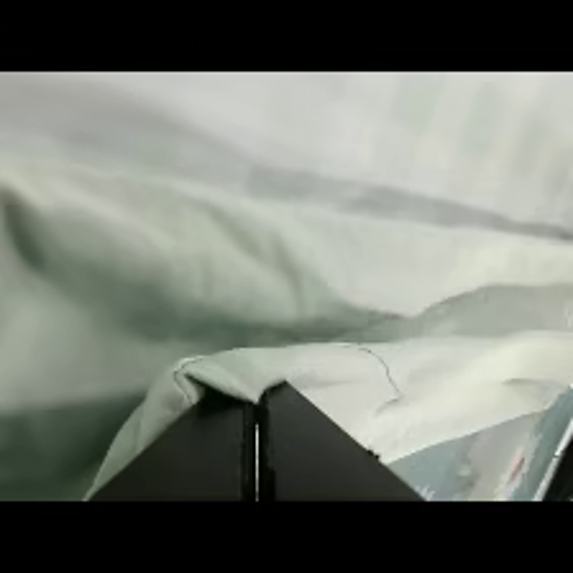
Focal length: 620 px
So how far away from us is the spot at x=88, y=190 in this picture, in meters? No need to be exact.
0.20 meters
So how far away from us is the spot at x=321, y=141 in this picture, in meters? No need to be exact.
0.26 meters
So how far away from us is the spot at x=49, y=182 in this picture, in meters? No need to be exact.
0.19 meters
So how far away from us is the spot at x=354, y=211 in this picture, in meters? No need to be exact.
0.30 meters
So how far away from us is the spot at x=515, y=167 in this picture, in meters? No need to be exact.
0.41 meters
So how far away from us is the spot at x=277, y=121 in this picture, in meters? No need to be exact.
0.24 meters
